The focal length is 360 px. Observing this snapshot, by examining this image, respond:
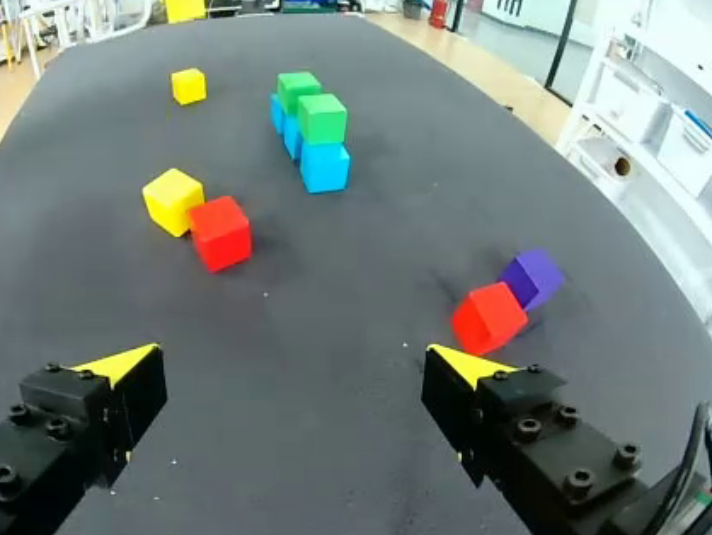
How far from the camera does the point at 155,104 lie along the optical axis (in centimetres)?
32.7

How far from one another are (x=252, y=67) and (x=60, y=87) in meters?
0.300

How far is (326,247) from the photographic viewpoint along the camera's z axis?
0.774 feet

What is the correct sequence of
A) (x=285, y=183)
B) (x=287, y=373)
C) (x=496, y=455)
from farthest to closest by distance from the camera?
(x=285, y=183)
(x=287, y=373)
(x=496, y=455)

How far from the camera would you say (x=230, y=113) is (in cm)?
32.8

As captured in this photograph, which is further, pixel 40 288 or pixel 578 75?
pixel 578 75

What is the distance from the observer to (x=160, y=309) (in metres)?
0.186

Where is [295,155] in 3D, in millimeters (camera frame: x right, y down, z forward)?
(-49, -92, 284)

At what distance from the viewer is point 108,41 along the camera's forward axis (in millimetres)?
465

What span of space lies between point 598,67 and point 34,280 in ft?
5.218

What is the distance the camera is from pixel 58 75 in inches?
14.36

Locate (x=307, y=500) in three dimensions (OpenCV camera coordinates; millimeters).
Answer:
(-18, 108, 140)

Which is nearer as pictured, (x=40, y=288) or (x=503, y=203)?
(x=40, y=288)

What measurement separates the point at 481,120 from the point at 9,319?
50.0 cm

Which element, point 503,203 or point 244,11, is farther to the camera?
point 244,11

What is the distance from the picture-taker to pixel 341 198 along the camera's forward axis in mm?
268

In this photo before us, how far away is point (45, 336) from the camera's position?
155mm

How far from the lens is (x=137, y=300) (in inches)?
7.32

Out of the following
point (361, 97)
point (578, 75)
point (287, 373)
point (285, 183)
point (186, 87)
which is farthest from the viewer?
point (578, 75)

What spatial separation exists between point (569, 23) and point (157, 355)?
362.1 cm

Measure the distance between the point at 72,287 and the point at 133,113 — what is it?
23.3 cm

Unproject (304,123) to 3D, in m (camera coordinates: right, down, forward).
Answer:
(-0.037, -0.106, 0.248)

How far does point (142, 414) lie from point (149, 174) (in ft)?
0.771
